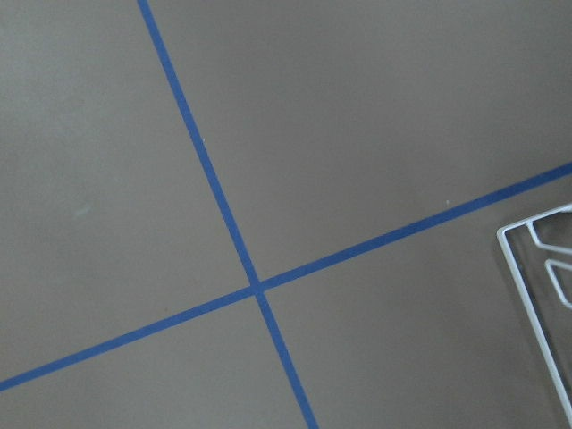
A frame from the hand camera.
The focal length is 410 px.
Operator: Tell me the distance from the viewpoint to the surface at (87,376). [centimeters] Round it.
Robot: 44 cm
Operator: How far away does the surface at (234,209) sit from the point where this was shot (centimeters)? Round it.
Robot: 42 cm
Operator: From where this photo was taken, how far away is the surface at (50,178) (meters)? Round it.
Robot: 0.45 m
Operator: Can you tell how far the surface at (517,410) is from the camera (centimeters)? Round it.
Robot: 38 cm
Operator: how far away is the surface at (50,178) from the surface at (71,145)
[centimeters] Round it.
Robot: 4 cm
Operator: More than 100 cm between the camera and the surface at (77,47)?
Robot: No
